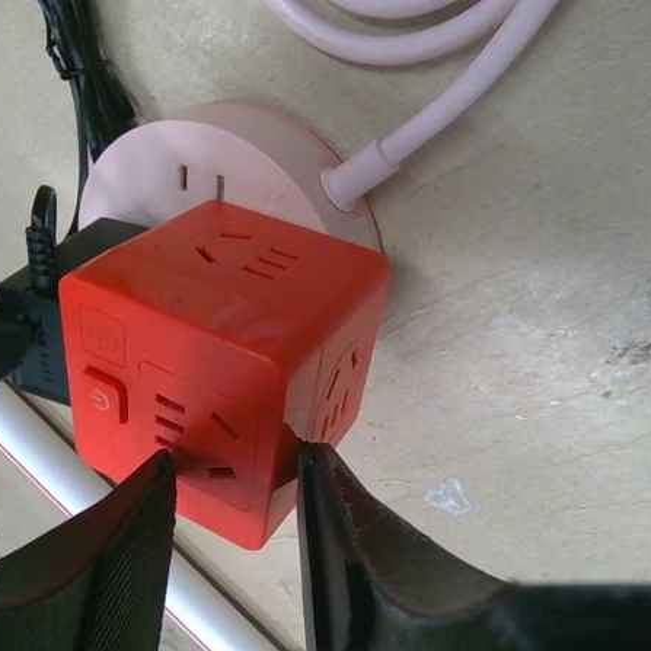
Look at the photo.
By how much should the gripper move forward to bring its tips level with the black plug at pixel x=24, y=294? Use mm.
37 mm
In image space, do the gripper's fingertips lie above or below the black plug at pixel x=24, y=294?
below
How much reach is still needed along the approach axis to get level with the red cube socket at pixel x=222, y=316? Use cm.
1.2 cm
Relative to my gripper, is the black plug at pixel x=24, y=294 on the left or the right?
left
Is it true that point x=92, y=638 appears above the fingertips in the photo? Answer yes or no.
no
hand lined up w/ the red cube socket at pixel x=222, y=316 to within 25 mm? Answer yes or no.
no
